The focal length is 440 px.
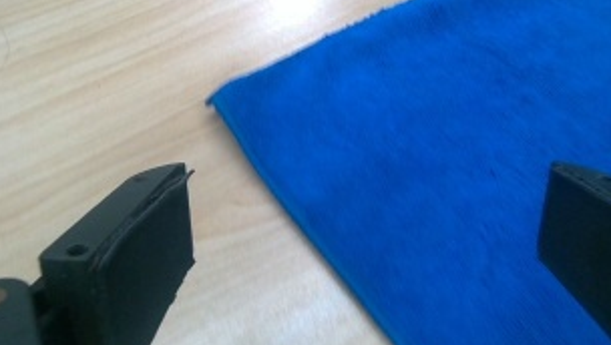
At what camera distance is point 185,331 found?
165 mm

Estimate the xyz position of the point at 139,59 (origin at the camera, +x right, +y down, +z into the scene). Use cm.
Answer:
(-9.0, -6.2, 23.7)

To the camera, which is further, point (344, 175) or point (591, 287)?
point (344, 175)

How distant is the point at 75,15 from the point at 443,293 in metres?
0.249

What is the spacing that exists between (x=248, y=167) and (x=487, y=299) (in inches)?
4.57

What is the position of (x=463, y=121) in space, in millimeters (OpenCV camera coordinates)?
(80, -26, 218)

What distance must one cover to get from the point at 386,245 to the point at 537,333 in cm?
6.5

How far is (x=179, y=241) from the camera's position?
94 millimetres

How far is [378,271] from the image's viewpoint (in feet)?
0.579

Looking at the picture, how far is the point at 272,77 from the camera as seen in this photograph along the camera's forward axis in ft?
0.749

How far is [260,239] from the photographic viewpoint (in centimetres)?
18.5

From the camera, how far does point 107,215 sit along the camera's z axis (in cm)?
7.7

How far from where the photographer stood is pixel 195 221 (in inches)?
7.41

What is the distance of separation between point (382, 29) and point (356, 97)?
2.21 inches

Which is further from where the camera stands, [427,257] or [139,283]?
[427,257]

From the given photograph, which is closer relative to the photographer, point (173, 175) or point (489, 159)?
point (173, 175)

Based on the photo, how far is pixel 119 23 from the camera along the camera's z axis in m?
0.252
